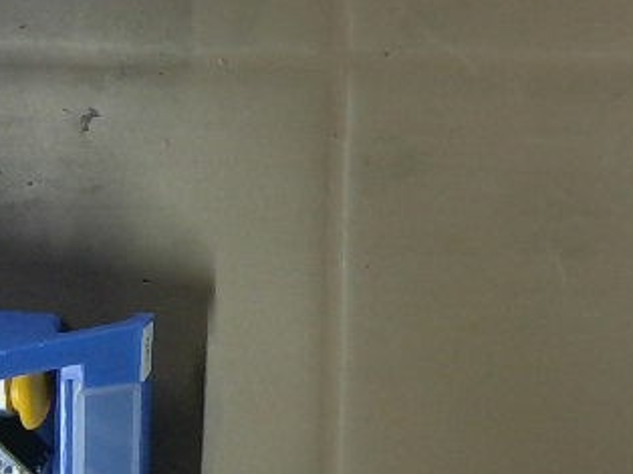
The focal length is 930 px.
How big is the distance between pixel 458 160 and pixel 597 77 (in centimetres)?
7.6

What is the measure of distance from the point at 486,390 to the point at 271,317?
4.52 inches

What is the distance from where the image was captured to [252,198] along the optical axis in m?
0.45

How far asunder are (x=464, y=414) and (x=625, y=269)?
0.357 ft

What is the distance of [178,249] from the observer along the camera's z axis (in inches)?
18.02

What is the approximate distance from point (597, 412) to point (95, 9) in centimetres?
31.4

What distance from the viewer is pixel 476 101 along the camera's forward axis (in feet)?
1.43

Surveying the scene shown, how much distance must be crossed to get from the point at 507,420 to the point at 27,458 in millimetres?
230

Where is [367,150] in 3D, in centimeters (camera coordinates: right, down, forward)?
(2.5, -4.1, 44.3)

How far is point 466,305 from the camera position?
459 mm

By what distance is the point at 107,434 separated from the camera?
409 mm

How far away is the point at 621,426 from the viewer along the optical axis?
470 mm

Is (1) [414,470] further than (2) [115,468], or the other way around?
(1) [414,470]

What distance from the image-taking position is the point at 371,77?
43.6 centimetres

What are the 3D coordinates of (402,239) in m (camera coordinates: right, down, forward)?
(0.042, 0.001, 0.452)

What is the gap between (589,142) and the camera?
43.9cm

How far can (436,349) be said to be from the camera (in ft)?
1.52

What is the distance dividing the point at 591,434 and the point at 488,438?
0.05 m

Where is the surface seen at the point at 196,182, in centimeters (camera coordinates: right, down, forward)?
(-5.7, -2.6, 45.0)
